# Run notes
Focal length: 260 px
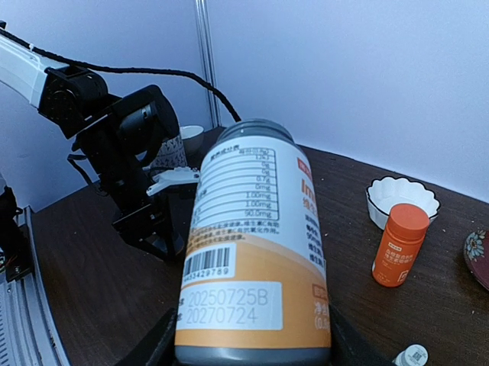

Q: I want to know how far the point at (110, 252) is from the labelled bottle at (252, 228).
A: Approx. 423 mm
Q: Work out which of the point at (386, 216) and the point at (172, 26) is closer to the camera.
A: The point at (386, 216)
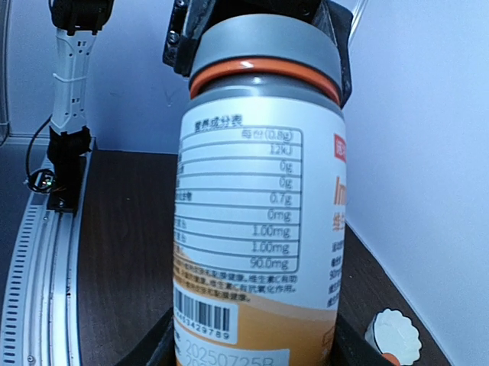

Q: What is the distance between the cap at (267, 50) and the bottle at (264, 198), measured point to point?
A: Approx. 41 mm
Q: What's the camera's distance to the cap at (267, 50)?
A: Approx. 66 mm
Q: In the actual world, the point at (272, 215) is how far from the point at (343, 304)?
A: Approx. 531 mm
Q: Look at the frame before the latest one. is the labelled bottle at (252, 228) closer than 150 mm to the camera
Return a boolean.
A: True
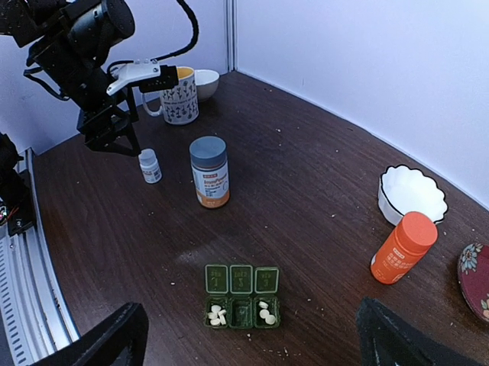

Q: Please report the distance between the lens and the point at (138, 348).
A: Approx. 85 mm
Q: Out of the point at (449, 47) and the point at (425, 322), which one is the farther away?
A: The point at (449, 47)
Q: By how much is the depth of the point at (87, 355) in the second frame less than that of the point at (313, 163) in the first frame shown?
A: 372 mm
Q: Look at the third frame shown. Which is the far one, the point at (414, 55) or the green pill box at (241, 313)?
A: The point at (414, 55)
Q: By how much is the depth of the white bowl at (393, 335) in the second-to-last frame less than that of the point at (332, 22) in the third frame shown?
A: 113 mm
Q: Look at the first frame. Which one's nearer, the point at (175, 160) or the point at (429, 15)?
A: The point at (429, 15)
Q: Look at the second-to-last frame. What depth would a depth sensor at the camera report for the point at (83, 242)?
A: Approx. 401 mm
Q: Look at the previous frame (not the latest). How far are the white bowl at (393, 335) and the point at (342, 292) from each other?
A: Approx. 159 mm
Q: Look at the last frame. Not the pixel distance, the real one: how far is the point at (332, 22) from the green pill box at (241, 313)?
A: Approx. 641 mm
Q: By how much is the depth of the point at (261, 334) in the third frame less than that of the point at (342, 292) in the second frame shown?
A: 235 mm
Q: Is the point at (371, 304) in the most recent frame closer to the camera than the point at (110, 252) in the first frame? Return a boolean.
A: True
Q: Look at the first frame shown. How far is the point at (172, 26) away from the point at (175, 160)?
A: Approx. 488 mm
